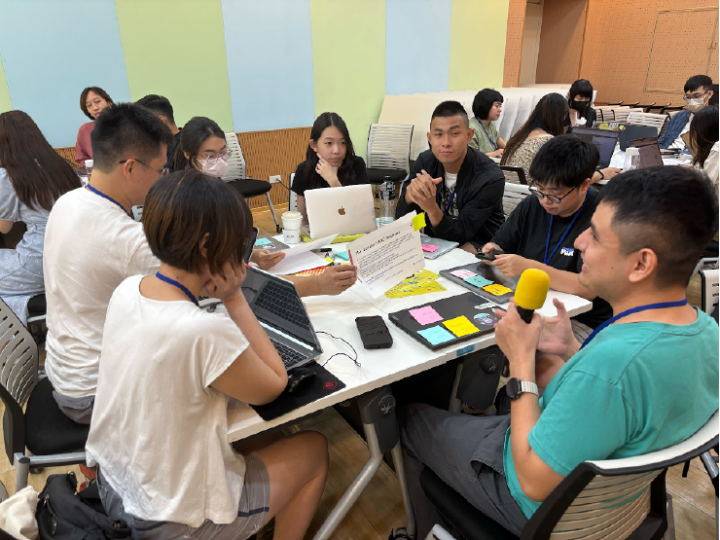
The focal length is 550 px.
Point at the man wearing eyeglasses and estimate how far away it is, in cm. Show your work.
Position in the image: (555, 231)
Endpoints: (543, 386), (557, 137)
Span in pixels = sqrt((557 - 543)^2 + (386 - 137)^2) = 249 px
Real span ≈ 75.6 cm
Distance = focal length * real span / span in pixels = 550 * 75.6 / 249 = 167.0 cm
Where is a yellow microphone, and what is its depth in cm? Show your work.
Position in the image: (531, 292)
Endpoints: (523, 320), (538, 270)
Span in pixels = sqrt((538 - 523)^2 + (320 - 270)^2) = 52 px
Real span ≈ 10.5 cm
Distance = focal length * real span / span in pixels = 550 * 10.5 / 52 = 111.1 cm
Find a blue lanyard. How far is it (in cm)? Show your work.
Position in the image: (633, 311)
Endpoints: (580, 346), (686, 298)
Span in pixels = sqrt((686 - 580)^2 + (346 - 298)^2) = 116 px
Real span ≈ 20.4 cm
Distance = focal length * real span / span in pixels = 550 * 20.4 / 116 = 96.7 cm
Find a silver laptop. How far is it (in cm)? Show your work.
Position in the image: (282, 317)
Endpoints: (251, 268), (308, 362)
Span in pixels = sqrt((308 - 251)^2 + (362 - 268)^2) = 110 px
Real span ≈ 28.3 cm
Distance = focal length * real span / span in pixels = 550 * 28.3 / 110 = 141.5 cm
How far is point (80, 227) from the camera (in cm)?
133.5
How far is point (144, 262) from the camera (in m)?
1.338
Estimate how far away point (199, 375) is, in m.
1.024
